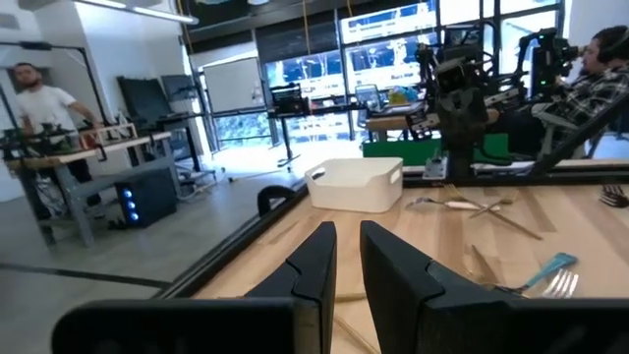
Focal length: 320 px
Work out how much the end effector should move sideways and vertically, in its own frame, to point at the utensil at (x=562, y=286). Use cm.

27.2cm to the right, then 18.4cm down

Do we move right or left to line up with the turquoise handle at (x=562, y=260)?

right

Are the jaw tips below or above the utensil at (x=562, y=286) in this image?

above

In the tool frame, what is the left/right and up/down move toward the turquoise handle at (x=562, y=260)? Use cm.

30.7cm to the right, then 18.2cm down

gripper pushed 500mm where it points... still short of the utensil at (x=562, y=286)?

no

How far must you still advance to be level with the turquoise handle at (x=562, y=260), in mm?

254mm

